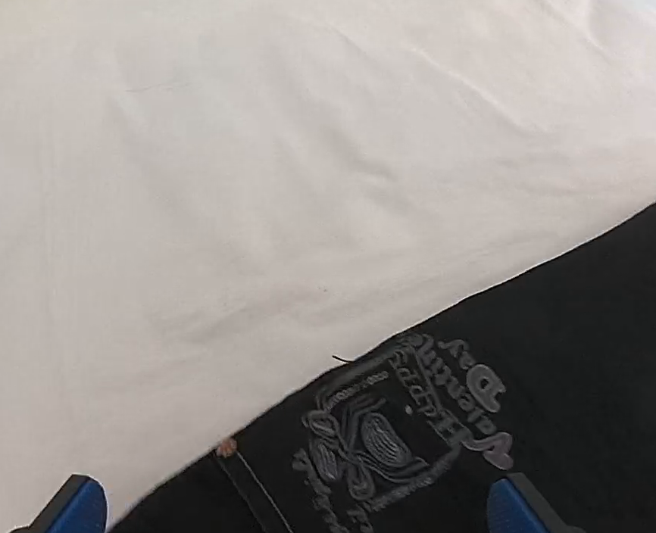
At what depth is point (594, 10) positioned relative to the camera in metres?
0.466

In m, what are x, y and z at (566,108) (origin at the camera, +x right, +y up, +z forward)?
(0.187, 0.130, 0.320)

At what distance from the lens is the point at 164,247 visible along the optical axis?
238 millimetres

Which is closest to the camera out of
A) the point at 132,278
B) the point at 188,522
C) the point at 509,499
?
the point at 509,499

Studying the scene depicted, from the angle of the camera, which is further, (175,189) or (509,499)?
(175,189)

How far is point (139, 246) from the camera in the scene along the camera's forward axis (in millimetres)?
239

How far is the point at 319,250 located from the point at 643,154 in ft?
0.885

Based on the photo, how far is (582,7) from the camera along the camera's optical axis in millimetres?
468

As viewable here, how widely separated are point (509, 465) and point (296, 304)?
12.0 cm

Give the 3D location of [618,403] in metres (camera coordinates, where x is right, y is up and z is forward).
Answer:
(0.141, -0.059, 0.185)

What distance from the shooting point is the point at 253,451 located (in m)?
0.176

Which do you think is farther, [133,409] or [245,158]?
[245,158]

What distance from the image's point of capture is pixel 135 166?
0.906 ft

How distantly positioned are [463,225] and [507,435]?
0.376 feet

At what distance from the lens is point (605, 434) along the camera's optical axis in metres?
0.177

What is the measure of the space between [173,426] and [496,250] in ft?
0.596

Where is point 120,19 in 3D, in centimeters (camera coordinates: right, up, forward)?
(-21.9, 28.5, 43.0)

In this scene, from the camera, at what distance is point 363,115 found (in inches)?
11.78

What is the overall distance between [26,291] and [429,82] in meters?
0.305

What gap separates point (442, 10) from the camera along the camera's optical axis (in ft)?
1.352

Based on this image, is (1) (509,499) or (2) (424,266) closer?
(1) (509,499)

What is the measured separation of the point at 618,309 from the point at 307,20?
0.347 m

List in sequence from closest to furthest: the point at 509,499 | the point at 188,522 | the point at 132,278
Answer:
1. the point at 509,499
2. the point at 188,522
3. the point at 132,278
